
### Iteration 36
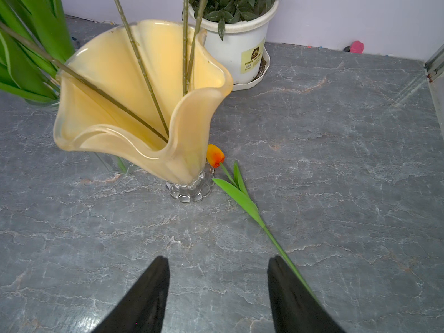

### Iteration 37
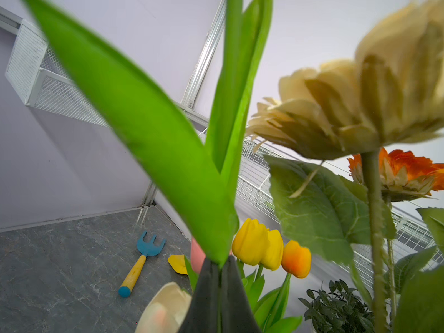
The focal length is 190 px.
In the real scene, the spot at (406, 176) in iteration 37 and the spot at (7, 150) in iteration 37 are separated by 67.5 cm, point to point.

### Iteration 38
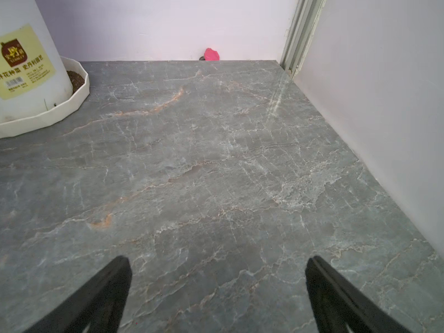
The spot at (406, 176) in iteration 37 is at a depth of 19.6 cm.
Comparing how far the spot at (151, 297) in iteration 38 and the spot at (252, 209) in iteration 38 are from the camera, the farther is the spot at (252, 209) in iteration 38.
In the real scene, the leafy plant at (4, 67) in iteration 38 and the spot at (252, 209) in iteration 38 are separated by 27.9 cm, point to point.
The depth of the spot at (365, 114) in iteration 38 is 31.3 cm.
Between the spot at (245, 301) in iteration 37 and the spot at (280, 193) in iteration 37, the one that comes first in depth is the spot at (245, 301) in iteration 37.
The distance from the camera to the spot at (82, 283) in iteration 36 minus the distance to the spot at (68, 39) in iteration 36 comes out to 6.5 cm.
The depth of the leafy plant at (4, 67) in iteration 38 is 17.4 cm.
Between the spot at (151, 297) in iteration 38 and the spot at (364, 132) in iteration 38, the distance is 36.5 cm.
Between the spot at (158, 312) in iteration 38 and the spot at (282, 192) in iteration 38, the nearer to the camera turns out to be the spot at (158, 312) in iteration 38.
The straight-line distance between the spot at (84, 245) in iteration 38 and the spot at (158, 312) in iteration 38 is 8.1 cm.
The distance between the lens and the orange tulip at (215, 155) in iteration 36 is 34.1 cm.
